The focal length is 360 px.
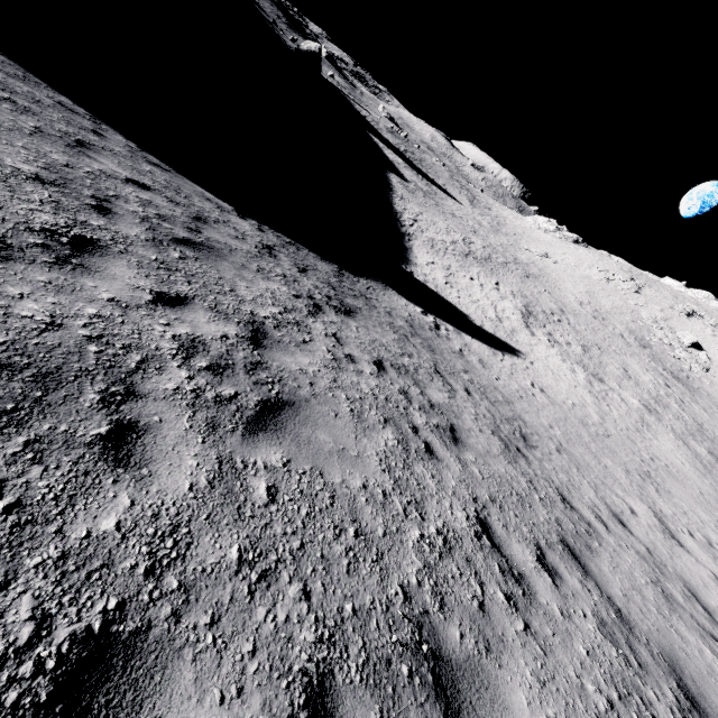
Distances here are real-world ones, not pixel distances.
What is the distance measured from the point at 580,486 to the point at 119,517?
10076 mm

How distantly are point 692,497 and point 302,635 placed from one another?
1827cm

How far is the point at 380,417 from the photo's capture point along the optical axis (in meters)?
5.33

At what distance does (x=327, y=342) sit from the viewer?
654 centimetres

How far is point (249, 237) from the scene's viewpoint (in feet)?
30.3

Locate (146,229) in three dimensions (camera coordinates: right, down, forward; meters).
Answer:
(-3.23, -1.97, 5.46)

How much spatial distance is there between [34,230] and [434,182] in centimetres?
6642

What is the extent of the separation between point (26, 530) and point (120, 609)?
1.93 feet

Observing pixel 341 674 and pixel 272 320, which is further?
pixel 272 320

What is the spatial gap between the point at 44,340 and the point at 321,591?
106 inches

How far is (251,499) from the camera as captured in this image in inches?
105

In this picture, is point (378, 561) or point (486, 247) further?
point (486, 247)

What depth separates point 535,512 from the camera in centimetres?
598

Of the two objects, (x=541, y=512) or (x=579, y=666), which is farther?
(x=541, y=512)

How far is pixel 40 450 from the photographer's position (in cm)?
204

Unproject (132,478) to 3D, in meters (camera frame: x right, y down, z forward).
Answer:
(-1.41, 0.75, 2.24)

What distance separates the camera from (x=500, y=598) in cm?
357

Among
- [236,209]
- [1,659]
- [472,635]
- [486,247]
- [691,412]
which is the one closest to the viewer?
[1,659]

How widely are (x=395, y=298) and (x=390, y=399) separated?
1059cm

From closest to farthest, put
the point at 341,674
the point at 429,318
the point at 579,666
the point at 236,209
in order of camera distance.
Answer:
the point at 341,674 < the point at 579,666 < the point at 236,209 < the point at 429,318

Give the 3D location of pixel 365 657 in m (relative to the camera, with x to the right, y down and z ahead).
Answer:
(0.04, 1.89, 2.27)

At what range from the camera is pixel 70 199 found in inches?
182

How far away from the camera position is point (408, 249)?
1053 inches
